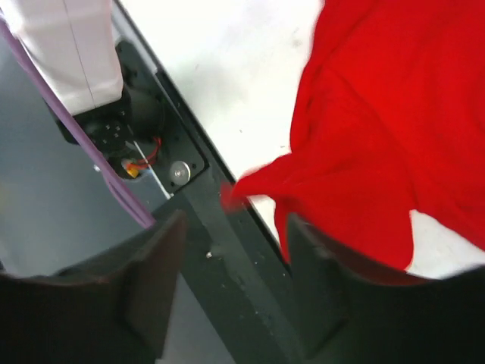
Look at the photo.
- fingertips to the red cloth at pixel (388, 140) along approach axis: 0.12 meters.
- required lateral move for the red cloth: Right.
